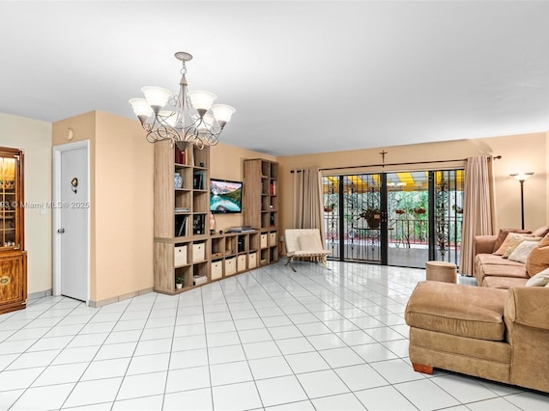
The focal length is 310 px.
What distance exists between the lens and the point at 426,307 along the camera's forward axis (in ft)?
7.69

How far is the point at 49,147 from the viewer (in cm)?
441

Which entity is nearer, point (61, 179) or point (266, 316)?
point (266, 316)

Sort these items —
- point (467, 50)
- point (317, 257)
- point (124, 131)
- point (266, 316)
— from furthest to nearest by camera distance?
point (317, 257), point (124, 131), point (266, 316), point (467, 50)

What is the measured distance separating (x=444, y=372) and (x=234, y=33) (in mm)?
2927

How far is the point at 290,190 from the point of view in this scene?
747 centimetres

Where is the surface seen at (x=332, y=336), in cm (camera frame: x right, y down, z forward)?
(56, 127, 302)

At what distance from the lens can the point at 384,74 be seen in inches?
113

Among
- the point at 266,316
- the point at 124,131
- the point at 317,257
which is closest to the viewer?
the point at 266,316

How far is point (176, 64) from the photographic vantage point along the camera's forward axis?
2629mm

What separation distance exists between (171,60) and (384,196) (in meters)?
5.18

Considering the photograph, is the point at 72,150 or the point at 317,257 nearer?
the point at 72,150

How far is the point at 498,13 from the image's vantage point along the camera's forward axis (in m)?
1.98

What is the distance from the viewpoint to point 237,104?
3.70 metres

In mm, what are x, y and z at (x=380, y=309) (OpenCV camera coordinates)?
(1284, 1260, 3785)

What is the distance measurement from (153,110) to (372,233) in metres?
5.46

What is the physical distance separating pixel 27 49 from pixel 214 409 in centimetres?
292

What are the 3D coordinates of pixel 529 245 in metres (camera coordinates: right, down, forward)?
(3.32, 0.52, 4.06)

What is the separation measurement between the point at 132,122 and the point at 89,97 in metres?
0.89

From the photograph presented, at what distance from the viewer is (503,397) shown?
2055 millimetres

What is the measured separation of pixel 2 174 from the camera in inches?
151

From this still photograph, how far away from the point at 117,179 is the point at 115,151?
0.37m

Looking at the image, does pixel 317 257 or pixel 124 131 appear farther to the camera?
pixel 317 257
